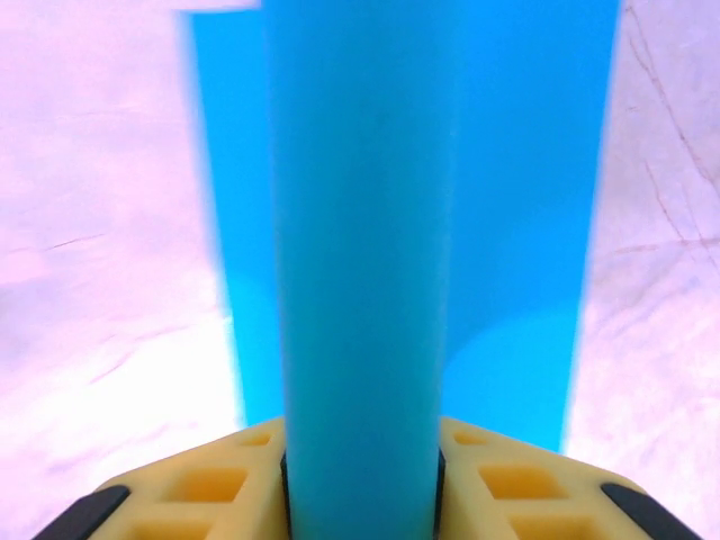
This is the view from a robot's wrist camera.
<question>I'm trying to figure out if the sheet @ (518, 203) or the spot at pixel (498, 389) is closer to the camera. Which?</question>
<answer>The sheet @ (518, 203)</answer>
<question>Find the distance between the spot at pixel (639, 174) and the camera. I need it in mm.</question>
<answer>101 mm</answer>
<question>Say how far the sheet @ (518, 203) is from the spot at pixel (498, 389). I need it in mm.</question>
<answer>54 mm</answer>
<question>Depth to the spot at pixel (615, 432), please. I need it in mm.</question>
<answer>129 mm</answer>
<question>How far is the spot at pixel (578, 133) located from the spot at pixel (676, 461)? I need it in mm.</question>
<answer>103 mm</answer>
